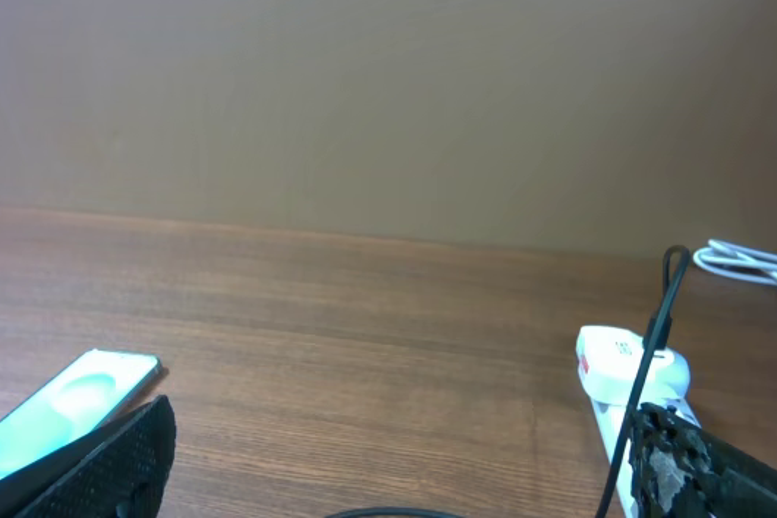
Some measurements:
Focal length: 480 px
Measured against the claw, the phone lies left.
